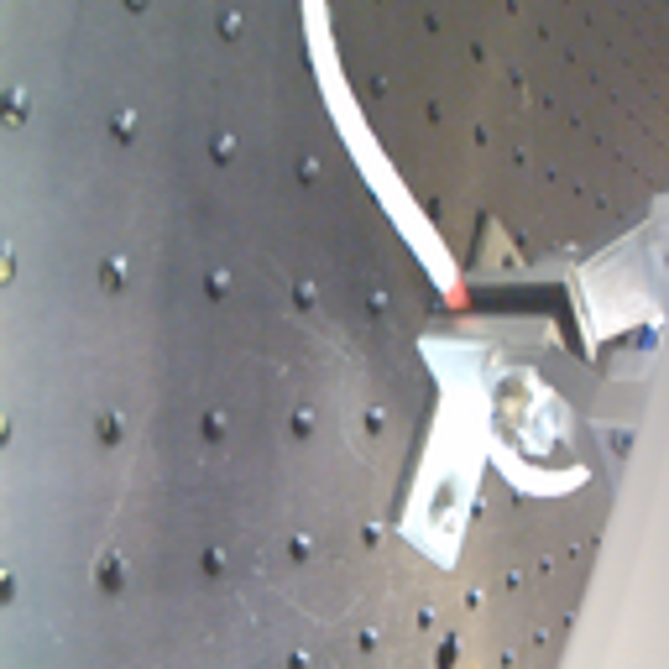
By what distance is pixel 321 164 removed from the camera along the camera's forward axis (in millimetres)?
141

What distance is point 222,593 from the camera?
0.122m

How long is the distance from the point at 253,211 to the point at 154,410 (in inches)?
1.67

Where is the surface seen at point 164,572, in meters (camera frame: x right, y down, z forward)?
(-0.036, 0.040, 0.113)

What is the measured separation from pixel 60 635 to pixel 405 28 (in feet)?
0.513

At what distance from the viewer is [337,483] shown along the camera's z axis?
0.143 meters

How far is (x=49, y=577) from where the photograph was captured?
0.322 ft

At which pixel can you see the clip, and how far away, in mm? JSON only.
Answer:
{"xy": [467, 446], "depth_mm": 169}

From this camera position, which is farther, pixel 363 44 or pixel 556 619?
pixel 556 619

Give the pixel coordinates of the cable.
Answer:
(378, 159)

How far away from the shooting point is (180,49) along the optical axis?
118 millimetres

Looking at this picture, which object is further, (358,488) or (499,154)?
(499,154)

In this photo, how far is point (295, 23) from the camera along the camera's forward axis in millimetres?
137

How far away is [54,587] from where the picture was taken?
9.9 centimetres

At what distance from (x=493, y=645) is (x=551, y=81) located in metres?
0.176

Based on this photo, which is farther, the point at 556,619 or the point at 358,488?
the point at 556,619

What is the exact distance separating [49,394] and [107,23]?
0.061 m

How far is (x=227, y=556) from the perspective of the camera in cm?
12.3

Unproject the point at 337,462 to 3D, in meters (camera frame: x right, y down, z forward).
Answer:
(0.002, 0.025, 0.143)
